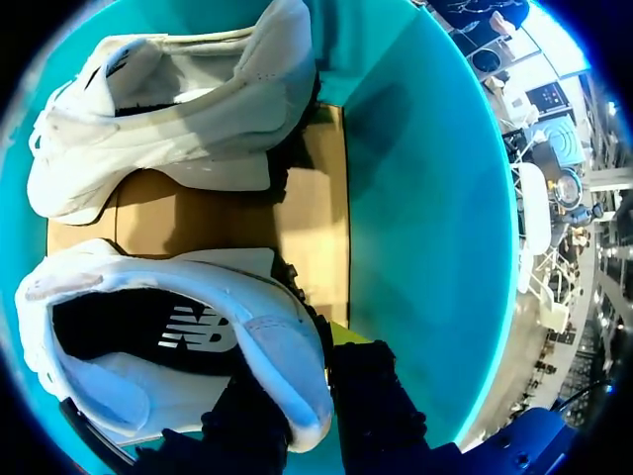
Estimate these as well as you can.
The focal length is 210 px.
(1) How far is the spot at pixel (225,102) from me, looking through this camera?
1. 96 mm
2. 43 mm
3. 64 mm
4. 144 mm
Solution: 3
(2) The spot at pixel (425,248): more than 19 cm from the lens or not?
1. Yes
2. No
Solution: 2
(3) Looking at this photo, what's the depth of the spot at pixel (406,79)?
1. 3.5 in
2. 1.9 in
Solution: 1
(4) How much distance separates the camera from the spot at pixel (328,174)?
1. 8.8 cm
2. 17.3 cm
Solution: 2
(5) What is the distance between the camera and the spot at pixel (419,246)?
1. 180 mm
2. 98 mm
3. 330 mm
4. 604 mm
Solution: 2
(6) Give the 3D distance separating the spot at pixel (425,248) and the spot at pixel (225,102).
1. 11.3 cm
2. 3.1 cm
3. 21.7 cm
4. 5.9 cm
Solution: 1
